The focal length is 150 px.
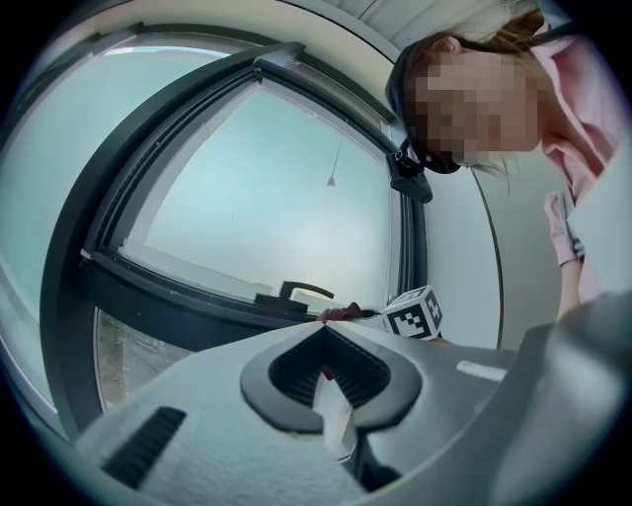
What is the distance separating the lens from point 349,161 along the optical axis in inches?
21.56

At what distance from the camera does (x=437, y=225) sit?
0.49 m

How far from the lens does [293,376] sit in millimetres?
68

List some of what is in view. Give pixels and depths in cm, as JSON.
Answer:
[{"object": "cloth", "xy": [341, 314], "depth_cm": 26.5}]

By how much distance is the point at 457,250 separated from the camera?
0.41 metres

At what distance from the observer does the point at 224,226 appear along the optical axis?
300mm

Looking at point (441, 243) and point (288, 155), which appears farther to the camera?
point (441, 243)

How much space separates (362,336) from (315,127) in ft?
2.23

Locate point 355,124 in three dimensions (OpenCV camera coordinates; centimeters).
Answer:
(15.0, -52.0, 50.5)

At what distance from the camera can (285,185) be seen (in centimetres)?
39.3

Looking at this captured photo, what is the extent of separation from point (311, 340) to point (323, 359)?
2.8 cm

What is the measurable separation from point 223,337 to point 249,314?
0.201 feet

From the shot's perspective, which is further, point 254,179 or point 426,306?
point 254,179

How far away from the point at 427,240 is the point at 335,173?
43.9cm

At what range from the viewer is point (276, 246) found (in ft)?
1.15

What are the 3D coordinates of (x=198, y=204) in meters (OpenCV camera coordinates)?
(-0.274, -0.103, 0.278)

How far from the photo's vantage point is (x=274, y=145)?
396mm

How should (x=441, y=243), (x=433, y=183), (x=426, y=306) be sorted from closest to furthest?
(x=426, y=306), (x=441, y=243), (x=433, y=183)
